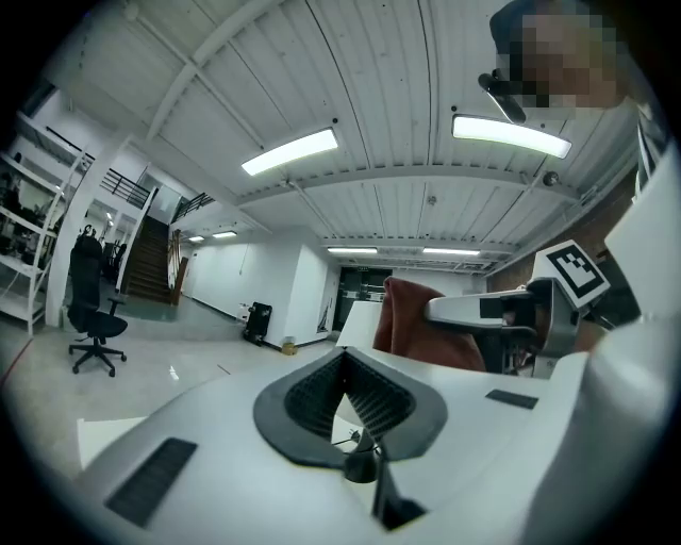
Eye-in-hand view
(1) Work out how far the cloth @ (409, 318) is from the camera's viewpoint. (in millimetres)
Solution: 158 millimetres
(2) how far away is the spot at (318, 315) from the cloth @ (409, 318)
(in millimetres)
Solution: 4511 millimetres
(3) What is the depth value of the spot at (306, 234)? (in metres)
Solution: 3.709 metres
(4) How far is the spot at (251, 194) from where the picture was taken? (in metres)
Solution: 2.697 metres
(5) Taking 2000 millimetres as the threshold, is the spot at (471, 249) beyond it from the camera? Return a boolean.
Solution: true
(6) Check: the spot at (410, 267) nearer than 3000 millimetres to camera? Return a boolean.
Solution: false
